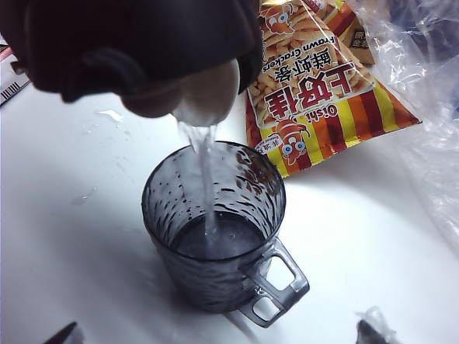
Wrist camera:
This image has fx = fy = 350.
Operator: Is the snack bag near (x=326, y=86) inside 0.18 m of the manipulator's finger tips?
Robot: No
